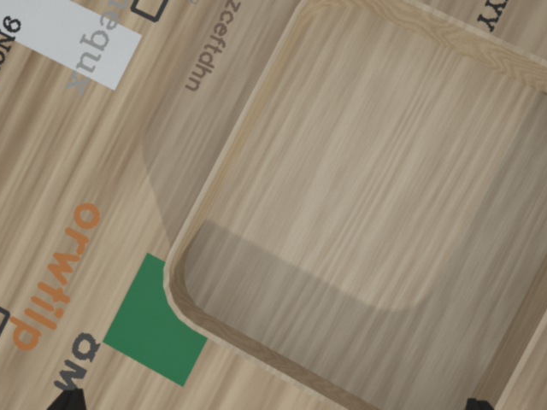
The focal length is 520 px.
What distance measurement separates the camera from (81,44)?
0.28 m

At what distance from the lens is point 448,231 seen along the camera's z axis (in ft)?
0.83

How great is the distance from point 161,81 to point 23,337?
154mm

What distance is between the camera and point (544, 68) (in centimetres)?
22.8

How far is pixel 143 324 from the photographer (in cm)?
26.7

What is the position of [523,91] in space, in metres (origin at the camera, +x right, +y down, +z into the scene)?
(0.121, -0.055, 0.252)

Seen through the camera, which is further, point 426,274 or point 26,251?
point 26,251

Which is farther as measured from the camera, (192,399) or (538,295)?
(192,399)

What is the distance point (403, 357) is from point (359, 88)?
0.440ft

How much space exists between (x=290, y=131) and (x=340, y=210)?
0.05 metres

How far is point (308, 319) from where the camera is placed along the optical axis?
0.26 m

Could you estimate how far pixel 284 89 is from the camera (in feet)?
0.86

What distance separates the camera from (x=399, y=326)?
0.25 metres

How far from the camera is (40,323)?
0.27 m

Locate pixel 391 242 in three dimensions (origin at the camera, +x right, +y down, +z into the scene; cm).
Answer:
(5.8, 1.8, 25.5)

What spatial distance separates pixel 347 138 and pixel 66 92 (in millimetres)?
151

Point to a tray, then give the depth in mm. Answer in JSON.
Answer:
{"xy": [397, 207], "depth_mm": 255}
